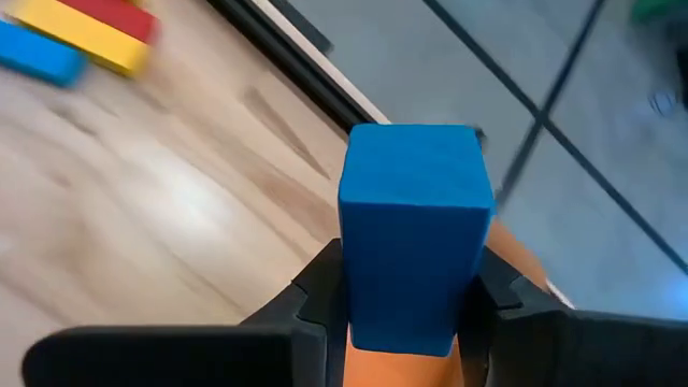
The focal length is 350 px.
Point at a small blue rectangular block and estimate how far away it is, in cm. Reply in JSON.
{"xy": [416, 237], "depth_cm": 7.1}
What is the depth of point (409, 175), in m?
0.071
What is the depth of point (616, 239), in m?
1.795
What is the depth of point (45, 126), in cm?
23.6
